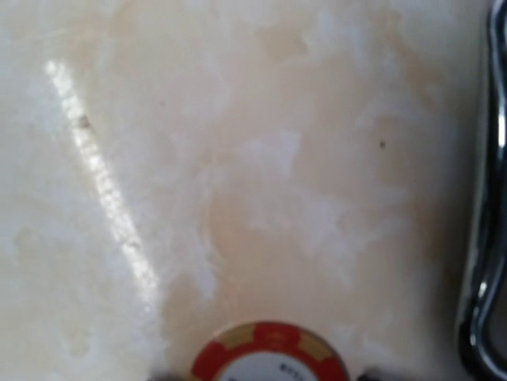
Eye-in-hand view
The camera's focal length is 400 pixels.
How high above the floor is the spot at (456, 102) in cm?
0.0 cm
